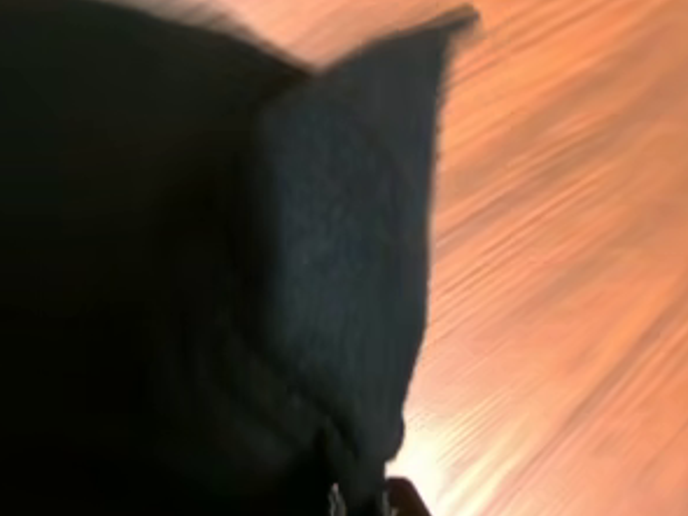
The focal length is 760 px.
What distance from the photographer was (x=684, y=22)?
33.2cm

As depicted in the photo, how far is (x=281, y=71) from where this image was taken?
270mm

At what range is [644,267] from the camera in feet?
1.123

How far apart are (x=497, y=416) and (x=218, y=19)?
197 millimetres

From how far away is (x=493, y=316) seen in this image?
1.040 ft

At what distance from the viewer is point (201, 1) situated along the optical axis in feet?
0.844

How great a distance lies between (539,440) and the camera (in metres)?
0.335

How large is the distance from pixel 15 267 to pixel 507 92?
19.4 centimetres

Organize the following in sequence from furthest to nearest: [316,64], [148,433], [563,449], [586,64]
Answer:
1. [563,449]
2. [586,64]
3. [316,64]
4. [148,433]

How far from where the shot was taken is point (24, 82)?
0.780 feet

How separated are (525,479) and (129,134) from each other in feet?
0.727

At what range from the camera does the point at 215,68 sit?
10.25 inches

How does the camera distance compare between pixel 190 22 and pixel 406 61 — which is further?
pixel 406 61

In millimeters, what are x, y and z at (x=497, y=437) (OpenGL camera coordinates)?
(66, -77, -326)

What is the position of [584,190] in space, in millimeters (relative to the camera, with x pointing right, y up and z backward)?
(104, 29, -325)

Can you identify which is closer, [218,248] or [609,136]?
[218,248]

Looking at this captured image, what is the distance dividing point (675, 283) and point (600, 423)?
7.4 centimetres

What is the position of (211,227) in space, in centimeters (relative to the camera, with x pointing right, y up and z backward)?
(-4.6, 1.1, -26.2)

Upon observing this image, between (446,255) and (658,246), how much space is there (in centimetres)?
11.1

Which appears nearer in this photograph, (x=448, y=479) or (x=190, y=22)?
(x=190, y=22)

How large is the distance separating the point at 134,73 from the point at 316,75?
0.064 metres

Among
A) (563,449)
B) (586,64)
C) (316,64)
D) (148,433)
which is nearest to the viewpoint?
(148,433)

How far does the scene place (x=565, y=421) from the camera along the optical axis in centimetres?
33.8
